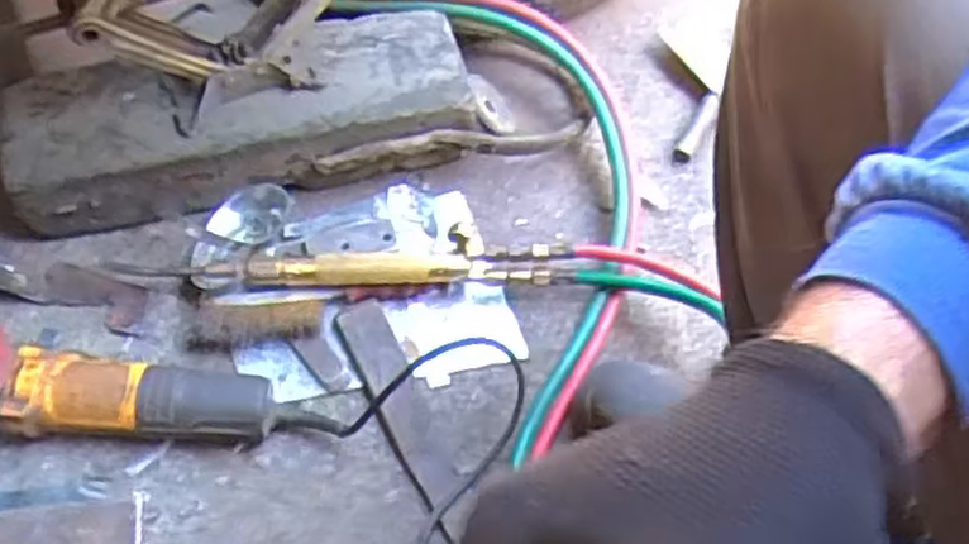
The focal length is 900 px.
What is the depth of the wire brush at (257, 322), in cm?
79.7
